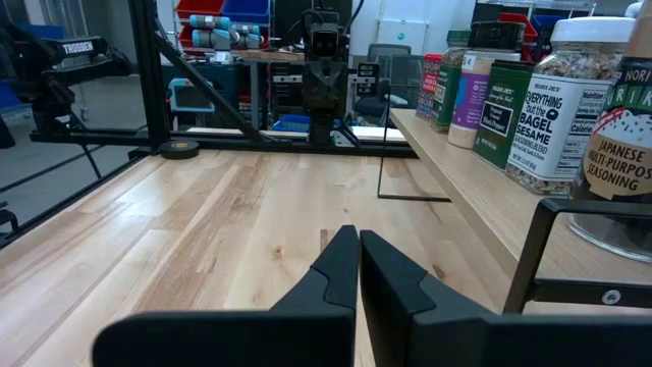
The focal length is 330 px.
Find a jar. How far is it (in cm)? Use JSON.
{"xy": [458, 35], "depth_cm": 33.9}
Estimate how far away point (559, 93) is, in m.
0.200
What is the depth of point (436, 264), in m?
0.392
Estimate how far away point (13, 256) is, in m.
0.365
